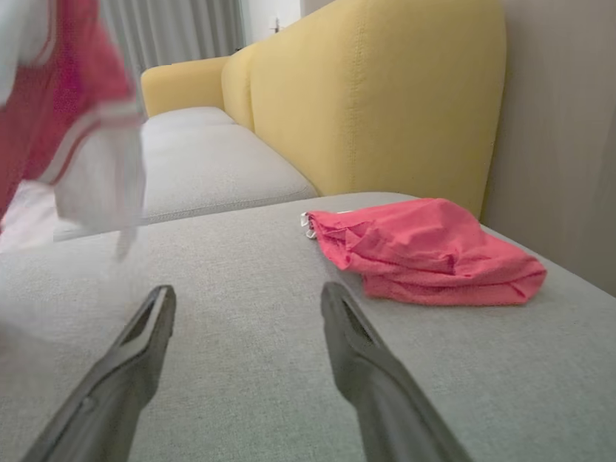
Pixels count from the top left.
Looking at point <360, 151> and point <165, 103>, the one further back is point <165, 103>.
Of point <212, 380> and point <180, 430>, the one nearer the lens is point <180, 430>.
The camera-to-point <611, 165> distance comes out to 633 mm.
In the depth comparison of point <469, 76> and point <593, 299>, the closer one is point <593, 299>.
